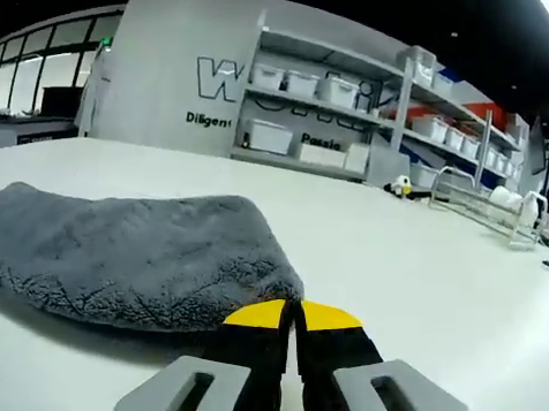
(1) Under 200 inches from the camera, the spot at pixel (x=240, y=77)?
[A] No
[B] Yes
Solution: [B] Yes
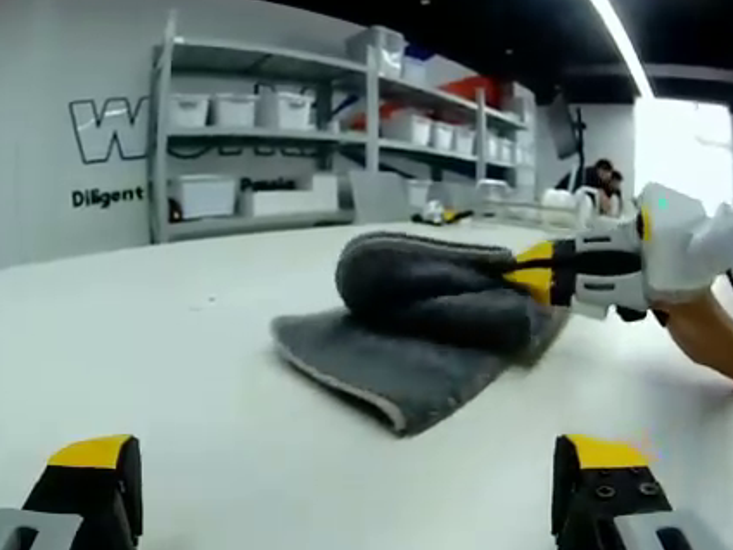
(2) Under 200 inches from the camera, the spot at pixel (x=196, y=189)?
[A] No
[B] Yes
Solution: [B] Yes
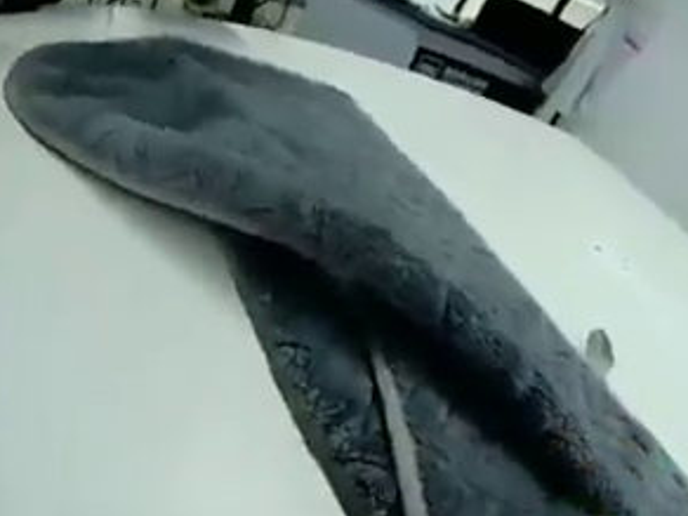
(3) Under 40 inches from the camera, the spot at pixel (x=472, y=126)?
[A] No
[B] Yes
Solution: [B] Yes
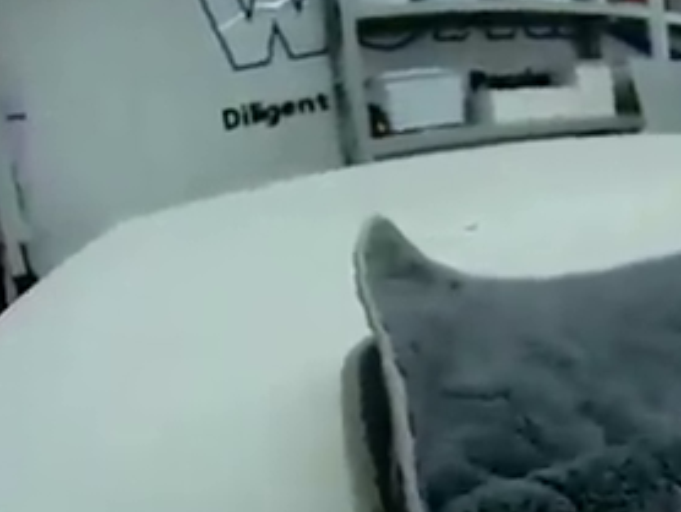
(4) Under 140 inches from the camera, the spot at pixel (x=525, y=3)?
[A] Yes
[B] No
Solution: [A] Yes
